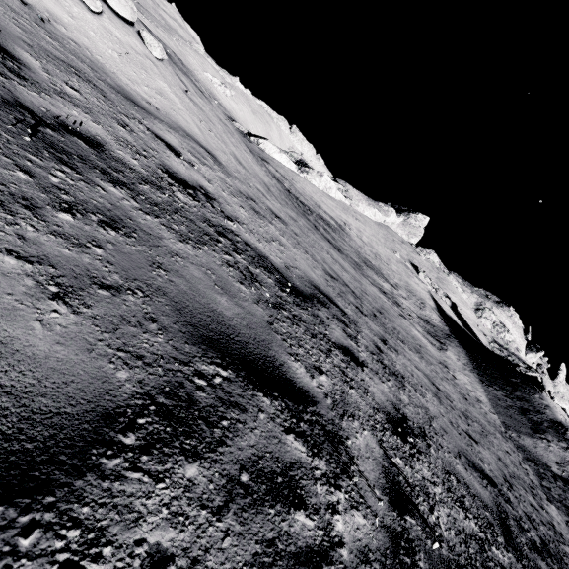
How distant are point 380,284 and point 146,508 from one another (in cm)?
2121

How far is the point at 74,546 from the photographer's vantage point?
2.74ft

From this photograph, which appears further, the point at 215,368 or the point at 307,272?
the point at 307,272

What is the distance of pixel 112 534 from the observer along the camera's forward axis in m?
0.91

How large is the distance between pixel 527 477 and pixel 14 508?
46.7ft

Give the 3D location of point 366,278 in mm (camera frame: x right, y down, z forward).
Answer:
(4576, -353, 17594)

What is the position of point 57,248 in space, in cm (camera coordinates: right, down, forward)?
(-115, -18, 160)

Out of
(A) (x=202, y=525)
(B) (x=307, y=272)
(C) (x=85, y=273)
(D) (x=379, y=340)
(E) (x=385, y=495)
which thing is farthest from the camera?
(D) (x=379, y=340)

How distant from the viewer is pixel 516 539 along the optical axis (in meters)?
4.26

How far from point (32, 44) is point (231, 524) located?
16.7 ft

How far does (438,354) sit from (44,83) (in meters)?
18.4

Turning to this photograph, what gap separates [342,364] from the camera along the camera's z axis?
376cm

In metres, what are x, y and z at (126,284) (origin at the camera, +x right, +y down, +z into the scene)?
(-0.90, 0.00, 1.80)

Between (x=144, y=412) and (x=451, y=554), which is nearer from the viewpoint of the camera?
(x=144, y=412)

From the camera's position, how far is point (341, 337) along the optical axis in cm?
465

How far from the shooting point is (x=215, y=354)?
6.35 feet

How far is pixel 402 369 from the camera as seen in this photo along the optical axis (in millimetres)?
6992

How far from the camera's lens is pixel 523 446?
14.6 meters

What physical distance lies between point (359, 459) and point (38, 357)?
2.19 m

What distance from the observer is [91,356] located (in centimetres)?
129

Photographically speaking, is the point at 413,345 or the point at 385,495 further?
the point at 413,345

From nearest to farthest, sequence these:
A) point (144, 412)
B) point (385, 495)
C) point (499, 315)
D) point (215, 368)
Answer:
point (144, 412) < point (215, 368) < point (385, 495) < point (499, 315)

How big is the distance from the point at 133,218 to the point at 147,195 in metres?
0.70
